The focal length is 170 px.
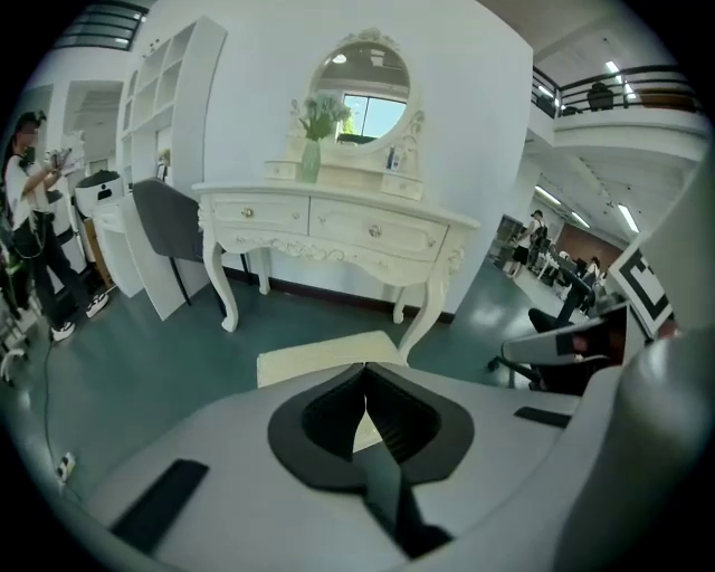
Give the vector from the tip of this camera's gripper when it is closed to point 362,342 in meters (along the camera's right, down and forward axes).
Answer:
(0.003, 0.102, 0.330)

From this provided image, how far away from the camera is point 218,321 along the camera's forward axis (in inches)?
33.99

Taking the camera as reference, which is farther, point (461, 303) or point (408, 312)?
point (461, 303)

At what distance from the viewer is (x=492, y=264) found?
2.894 m

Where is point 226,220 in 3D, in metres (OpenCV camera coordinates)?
(-0.459, -0.223, 0.478)

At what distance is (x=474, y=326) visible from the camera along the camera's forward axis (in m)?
1.237

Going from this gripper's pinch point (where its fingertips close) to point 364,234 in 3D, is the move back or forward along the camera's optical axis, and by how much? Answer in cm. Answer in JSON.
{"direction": "forward", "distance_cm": 35.9}

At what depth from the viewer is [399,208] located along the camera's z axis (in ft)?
1.344

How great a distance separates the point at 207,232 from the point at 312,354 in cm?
64.1

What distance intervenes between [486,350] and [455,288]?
566mm

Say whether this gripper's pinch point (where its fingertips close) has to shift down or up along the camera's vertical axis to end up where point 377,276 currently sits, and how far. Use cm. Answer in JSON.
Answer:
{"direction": "up", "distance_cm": 7.9}

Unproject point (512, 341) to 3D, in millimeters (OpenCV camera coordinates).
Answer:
(1317, 486, 1108)

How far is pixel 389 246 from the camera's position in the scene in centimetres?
47.1

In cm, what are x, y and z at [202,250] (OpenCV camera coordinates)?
(-67.7, -14.8, 57.4)

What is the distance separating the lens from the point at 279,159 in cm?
60.4

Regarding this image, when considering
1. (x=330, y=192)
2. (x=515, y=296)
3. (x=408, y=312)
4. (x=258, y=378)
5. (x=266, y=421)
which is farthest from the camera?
(x=515, y=296)

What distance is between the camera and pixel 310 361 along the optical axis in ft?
1.198

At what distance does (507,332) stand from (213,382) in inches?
86.28

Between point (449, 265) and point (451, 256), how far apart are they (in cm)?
2.9

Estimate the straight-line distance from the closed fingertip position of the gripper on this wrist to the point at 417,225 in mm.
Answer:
410

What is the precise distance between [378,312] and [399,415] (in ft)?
3.745

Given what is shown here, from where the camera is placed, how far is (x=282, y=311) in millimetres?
1043

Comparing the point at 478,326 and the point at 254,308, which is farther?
the point at 478,326

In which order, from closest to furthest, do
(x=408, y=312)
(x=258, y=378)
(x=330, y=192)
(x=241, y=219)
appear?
(x=258, y=378)
(x=330, y=192)
(x=241, y=219)
(x=408, y=312)

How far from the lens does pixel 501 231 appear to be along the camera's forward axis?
10.387ft

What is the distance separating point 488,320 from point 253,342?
1.894 m

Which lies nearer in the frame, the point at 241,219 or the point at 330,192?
the point at 330,192
